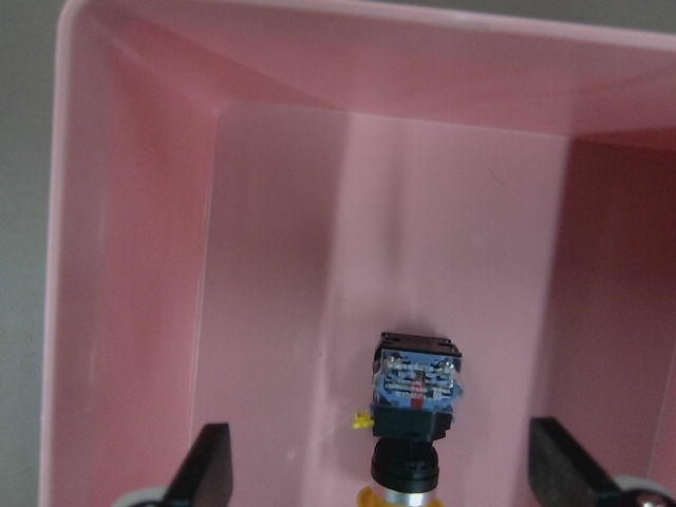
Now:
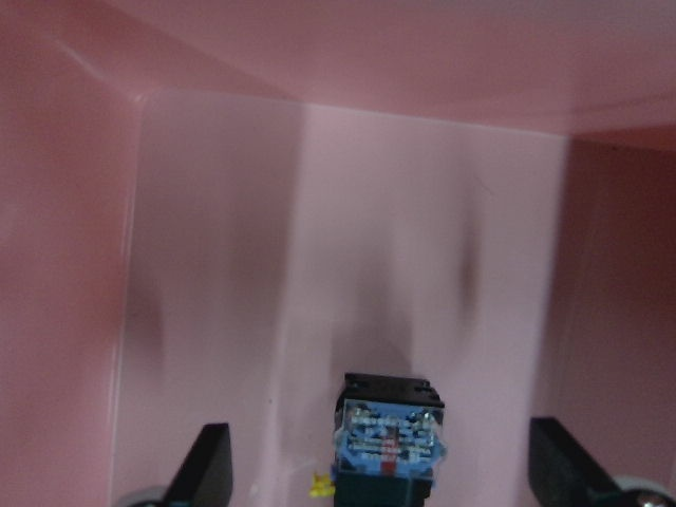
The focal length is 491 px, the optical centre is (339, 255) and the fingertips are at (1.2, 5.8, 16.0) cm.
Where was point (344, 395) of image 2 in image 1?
[381, 347]
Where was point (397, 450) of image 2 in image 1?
[424, 390]
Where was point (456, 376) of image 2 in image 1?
[473, 336]
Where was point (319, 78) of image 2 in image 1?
[361, 94]
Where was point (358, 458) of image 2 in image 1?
[393, 396]
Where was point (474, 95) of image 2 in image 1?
[488, 105]
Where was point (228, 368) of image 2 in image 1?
[285, 328]
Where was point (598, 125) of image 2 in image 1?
[594, 128]
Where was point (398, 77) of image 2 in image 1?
[425, 93]
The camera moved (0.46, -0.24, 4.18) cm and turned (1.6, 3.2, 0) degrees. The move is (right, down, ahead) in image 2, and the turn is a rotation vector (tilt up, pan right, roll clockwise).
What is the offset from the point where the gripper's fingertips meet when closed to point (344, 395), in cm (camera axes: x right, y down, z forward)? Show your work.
Same point in image 1: (381, 347)
Lens distortion: small
Corrected for the turn = (381, 347) rotated by (-1.6, -3.2, 0) degrees = (354, 361)
Parallax in y = 361 - 395 = -34 px
Pixels from centre = 361 - 255 = 106 px
Depth = (focal length · move down - pixels from centre · move ahead) / parallax = (491 · (-0.24) - 106 · 4.18) / (-34) = (-117.84 - 443.08) / (-34) = -560.92 / (-34) = 16.5 cm
Right of the camera = (x - centre x) · depth / focal length = (344 - 339) · 16.5 / 491 = 0.2 cm
Down from the camera = (y - centre y) · depth / focal length = (395 - 255) · 16.5 / 491 = 4.7 cm
Offset = (right, down, depth) - fingertips = (0.2, 4.7, 16.5) - (1.2, 5.8, 16.0) = (-1.0, -1.1, 0.5) cm
Between the fingers? maybe
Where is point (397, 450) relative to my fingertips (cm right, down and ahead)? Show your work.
Same point in image 1: (424, 390)
Lens distortion: small
Corrected for the turn = (424, 390) rotated by (-1.6, -3.2, 0) degrees = (397, 404)
Parallax in y = 404 - 450 = -46 px
Pixels from centre = 404 - 255 = 149 px
Depth = (focal length · move down - pixels from centre · move ahead) / parallax = (491 · (-0.24) - 149 · 4.18) / (-46) = (-117.84 - 622.82) / (-46) = -740.66 / (-46) = 16.1 cm
Right of the camera = (x - centre x) · depth / focal length = (397 - 339) · 16.1 / 491 = 1.9 cm
Down from the camera = (y - centre y) · depth / focal length = (450 - 255) · 16.1 / 491 = 6.4 cm
Offset = (right, down, depth) - fingertips = (1.9, 6.4, 16.1) - (1.2, 5.8, 16.0) = (0.7, 0.6, 0.1) cm
Between the fingers? yes
